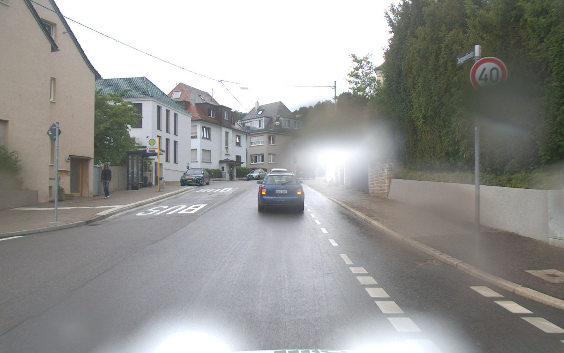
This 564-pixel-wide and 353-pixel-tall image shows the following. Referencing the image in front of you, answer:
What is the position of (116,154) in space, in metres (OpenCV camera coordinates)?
(-11.94, -1.27, 33.27)

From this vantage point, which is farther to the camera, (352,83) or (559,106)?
(352,83)

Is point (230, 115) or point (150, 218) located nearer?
point (150, 218)

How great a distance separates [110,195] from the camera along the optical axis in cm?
2637

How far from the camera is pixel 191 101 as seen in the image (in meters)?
65.6

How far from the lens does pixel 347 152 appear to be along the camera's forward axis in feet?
114

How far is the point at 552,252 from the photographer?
8.20m

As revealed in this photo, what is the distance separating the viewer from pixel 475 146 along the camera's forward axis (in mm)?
14006

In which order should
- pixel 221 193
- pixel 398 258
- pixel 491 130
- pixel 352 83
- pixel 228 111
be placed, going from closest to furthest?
pixel 398 258
pixel 491 130
pixel 352 83
pixel 221 193
pixel 228 111

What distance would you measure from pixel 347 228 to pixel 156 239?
16.3 feet

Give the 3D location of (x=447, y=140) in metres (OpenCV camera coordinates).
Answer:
(5.33, -1.04, 15.70)

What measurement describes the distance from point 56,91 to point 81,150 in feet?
11.0

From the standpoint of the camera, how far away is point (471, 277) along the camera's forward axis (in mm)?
7389

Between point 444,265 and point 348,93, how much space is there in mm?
20007

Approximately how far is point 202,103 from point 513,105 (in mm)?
58085

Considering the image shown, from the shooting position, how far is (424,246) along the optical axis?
957 centimetres

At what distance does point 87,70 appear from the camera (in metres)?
27.4

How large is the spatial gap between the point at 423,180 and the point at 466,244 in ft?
28.8

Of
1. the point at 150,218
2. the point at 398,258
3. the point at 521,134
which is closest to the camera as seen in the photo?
the point at 398,258

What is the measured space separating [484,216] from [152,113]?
38.7m

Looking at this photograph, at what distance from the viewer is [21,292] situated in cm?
617

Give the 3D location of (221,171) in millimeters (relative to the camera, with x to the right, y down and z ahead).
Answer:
(-9168, -241, 67100)

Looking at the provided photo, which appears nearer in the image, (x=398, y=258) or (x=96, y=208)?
(x=398, y=258)
